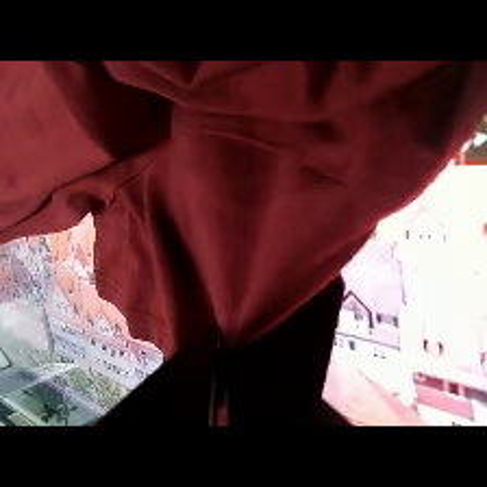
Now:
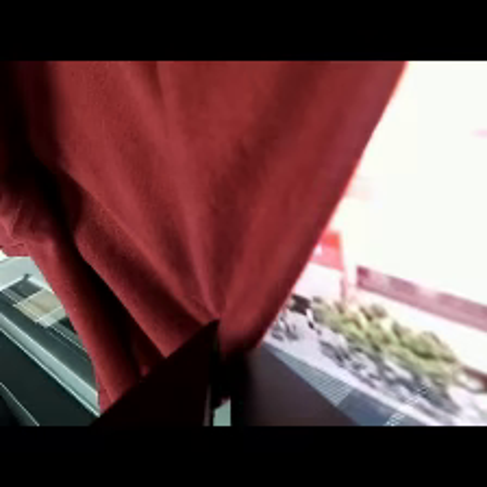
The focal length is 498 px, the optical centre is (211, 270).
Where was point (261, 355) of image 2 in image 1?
on the gripper
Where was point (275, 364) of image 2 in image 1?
on the gripper
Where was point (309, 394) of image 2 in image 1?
on the gripper
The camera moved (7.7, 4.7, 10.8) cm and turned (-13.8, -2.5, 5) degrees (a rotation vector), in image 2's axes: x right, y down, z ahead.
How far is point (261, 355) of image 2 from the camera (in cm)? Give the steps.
In image 1: it moves with the camera, so can't triangulate
Depth ≈ 13.1 cm
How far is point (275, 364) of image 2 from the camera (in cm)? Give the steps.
In image 1: it moves with the camera, so can't triangulate
Depth ≈ 12.6 cm
